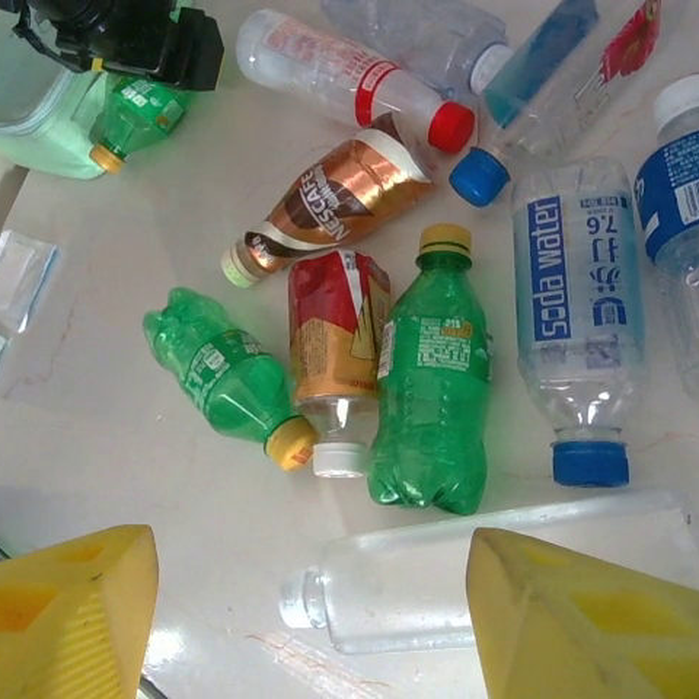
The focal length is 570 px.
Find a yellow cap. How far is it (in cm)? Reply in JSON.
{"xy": [289, 444], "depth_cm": 33.9}
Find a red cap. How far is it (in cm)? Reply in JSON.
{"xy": [455, 120], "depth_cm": 36.8}
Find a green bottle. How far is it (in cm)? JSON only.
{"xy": [434, 364], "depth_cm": 29.0}
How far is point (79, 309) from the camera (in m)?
0.55
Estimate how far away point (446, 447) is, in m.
0.28
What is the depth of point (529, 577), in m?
0.07
